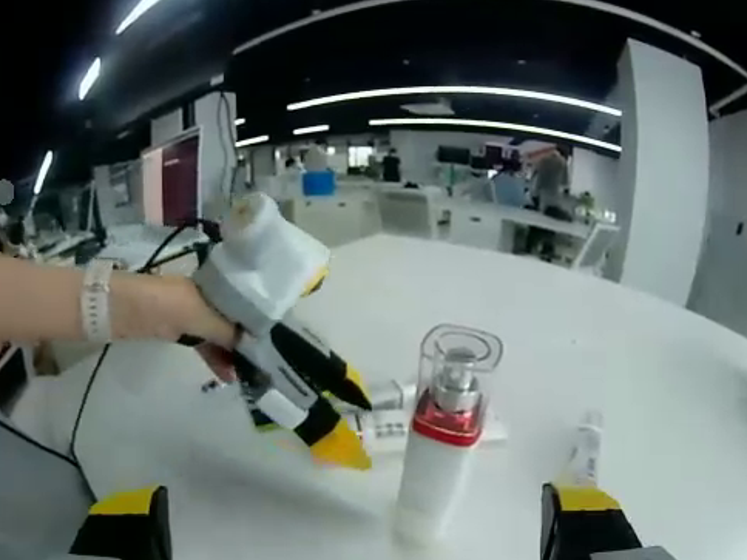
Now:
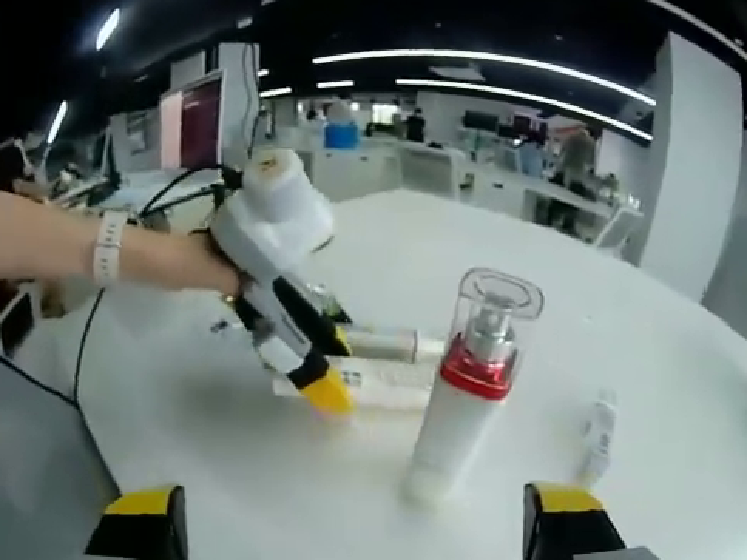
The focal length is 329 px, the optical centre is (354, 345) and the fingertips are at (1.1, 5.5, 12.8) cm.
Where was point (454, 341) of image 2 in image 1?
[422, 397]
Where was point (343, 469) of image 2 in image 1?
[336, 515]
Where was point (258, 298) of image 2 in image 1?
[252, 350]
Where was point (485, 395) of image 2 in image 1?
[456, 443]
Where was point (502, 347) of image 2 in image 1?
[467, 398]
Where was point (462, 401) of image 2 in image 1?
[436, 449]
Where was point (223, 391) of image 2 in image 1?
[217, 447]
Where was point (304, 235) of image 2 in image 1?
[293, 280]
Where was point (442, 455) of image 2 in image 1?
[426, 498]
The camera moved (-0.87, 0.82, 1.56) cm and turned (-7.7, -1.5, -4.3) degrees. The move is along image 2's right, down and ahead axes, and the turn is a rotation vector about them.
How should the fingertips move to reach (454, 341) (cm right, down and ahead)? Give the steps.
Match in image 1: (422, 397)
Lens distortion: small
Corrected for the turn = (422, 397) rotated by (7.7, 1.5, 4.3) degrees = (428, 358)
Shift in x = 428 - 454 = -26 px
Pixels from centre = 428 - 354 = 74 px
Depth = (focal length × move right - pixels from centre × move ahead) / shift = (329 × (-0.87) - 74 × 1.56) / (-26) = (-286.23 - 115.44) / (-26) = -401.67 / (-26) = 15.4 cm
Right of the camera ≈ 4.9 cm
Down from the camera ≈ -0.2 cm
Offset = (right, down, depth) - fingertips = (4.9, -0.2, 15.4) - (1.1, 5.5, 12.8) = (3.8, -5.7, 2.6) cm
Would closing now pinch that exact spot? no
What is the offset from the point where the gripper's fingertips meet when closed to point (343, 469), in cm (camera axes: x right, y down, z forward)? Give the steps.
Match in image 1: (336, 515)
Lens distortion: too large to triangulate
Depth ≈ 24.5 cm
Right of the camera ≈ -0.8 cm
Down from the camera ≈ 9.7 cm
Offset = (right, down, depth) - fingertips = (-0.8, 9.7, 24.5) - (1.1, 5.5, 12.8) = (-1.9, 4.2, 11.7) cm
Would closing now pinch that exact spot? no
